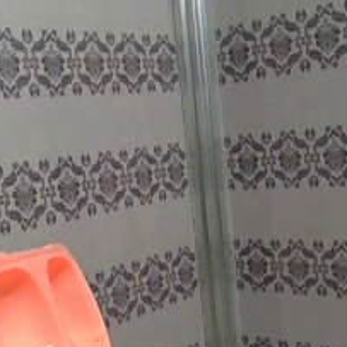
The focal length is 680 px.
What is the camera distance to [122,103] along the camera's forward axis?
809 mm

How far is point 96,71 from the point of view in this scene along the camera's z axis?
30.71 inches

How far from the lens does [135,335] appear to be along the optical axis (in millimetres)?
804

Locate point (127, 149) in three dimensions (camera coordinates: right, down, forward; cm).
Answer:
(-5.6, -2.7, 81.0)

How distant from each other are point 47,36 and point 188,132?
24.2 centimetres

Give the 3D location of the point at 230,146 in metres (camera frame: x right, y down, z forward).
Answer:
(0.072, -0.033, 0.881)

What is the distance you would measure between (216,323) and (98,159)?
28.9 cm

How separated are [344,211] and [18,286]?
742 millimetres

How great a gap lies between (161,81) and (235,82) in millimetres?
92

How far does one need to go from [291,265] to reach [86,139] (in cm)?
30.0

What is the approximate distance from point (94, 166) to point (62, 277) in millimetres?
678

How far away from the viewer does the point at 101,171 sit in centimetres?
77.6

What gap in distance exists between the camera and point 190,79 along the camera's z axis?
2.894 ft

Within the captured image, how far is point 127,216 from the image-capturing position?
0.80 meters

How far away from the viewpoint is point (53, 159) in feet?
2.38

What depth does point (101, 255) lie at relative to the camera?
2.523 ft

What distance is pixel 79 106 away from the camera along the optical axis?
0.76 meters

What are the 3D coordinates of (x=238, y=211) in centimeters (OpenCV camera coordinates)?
(8.4, 5.0, 88.4)
